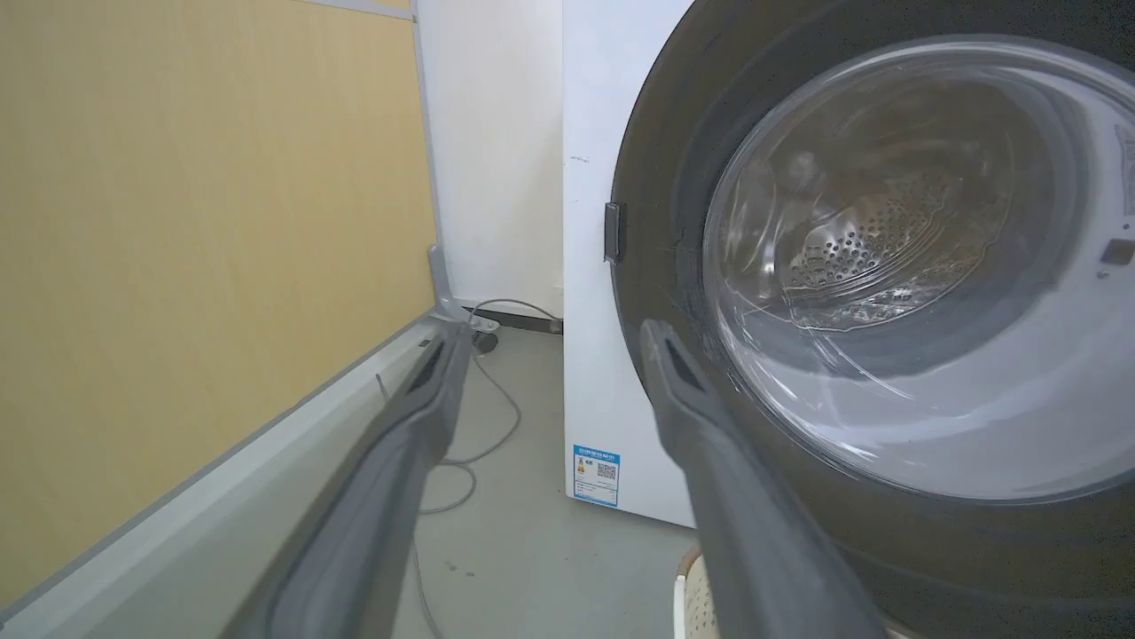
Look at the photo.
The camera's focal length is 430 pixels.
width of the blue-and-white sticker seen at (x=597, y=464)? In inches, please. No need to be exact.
Approximately 3 in.
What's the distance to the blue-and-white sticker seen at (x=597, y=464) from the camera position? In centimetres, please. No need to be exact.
The blue-and-white sticker seen at (x=597, y=464) sits about 63 cm away.
